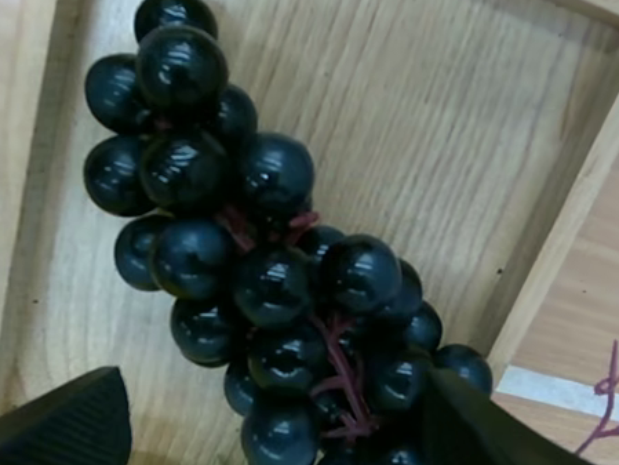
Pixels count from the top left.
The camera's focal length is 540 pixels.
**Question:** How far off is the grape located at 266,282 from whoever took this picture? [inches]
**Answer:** Its depth is about 4.9 in.

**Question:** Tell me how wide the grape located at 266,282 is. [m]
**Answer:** 0.019 m or so.

